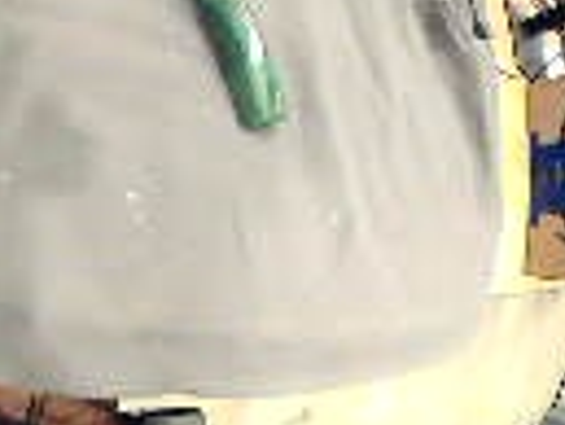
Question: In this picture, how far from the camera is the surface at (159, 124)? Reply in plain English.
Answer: Roughly 187 mm.

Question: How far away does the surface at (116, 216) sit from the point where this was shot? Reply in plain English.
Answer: About 174 mm.

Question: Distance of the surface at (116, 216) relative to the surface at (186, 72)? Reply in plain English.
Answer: Estimated: 101 mm.

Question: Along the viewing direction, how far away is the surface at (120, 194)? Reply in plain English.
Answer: Estimated at 175 mm.

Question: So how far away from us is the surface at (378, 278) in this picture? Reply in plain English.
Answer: Looks like 294 mm.

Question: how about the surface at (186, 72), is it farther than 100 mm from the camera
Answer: yes

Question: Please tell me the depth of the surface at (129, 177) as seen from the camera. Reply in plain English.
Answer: Somewhere near 178 mm.

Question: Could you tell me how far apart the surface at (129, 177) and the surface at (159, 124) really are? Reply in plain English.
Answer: Estimated: 37 mm.

